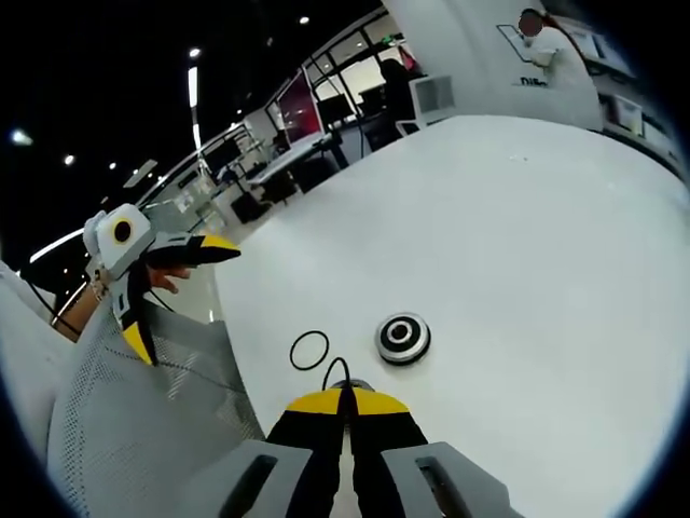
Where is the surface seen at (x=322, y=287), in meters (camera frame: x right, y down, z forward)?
(-0.029, 0.015, 0.270)

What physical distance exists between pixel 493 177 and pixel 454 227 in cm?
16.1

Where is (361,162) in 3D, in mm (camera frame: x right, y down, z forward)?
(43, -336, 621)

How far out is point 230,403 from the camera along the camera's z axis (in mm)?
198

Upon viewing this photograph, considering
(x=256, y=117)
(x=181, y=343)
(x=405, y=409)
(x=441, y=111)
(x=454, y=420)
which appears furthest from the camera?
(x=256, y=117)

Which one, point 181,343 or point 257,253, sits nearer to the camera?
point 181,343

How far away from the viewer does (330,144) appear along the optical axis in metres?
0.635

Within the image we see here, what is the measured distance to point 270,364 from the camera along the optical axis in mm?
216

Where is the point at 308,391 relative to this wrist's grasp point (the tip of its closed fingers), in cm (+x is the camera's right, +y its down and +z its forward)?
(-3.7, 3.9, 5.2)

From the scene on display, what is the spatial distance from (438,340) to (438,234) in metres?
0.138

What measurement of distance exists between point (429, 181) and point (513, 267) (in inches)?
9.59

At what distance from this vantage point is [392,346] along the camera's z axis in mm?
159

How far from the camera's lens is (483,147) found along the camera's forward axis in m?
0.405

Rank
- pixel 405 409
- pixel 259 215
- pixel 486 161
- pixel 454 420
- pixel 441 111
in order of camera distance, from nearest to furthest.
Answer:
pixel 405 409 → pixel 454 420 → pixel 486 161 → pixel 441 111 → pixel 259 215

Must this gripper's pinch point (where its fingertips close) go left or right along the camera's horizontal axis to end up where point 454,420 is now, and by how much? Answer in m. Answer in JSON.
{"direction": "right", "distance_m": 0.067}

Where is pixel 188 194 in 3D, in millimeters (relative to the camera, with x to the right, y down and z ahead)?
(-3407, -1716, 3790)

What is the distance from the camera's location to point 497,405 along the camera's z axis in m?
0.110

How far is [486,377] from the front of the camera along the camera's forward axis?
128mm

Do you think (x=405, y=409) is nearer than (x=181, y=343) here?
Yes

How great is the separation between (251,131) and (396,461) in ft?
17.931

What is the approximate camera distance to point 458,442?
105 millimetres

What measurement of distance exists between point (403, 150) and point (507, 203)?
41.4cm

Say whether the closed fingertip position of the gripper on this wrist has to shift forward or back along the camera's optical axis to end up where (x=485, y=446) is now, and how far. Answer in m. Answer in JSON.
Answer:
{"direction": "back", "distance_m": 0.031}

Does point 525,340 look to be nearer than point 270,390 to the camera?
Yes

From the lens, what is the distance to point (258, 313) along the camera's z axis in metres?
0.285

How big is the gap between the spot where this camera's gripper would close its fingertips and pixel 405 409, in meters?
0.051

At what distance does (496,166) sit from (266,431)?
0.510 meters
